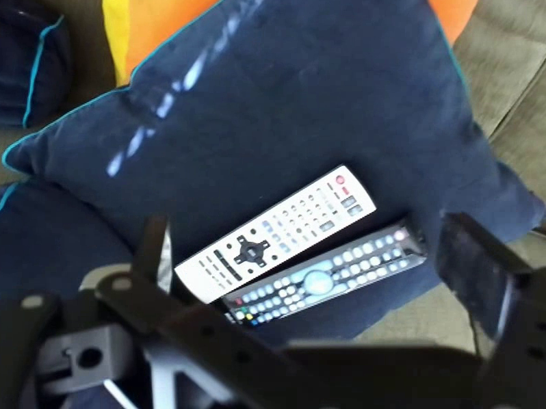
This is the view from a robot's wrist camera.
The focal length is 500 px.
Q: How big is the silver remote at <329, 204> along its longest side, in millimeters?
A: I'd say 187 millimetres.
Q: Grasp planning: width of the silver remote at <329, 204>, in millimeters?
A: Something like 49 millimetres.
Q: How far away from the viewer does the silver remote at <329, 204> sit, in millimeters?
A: 425 millimetres or so.
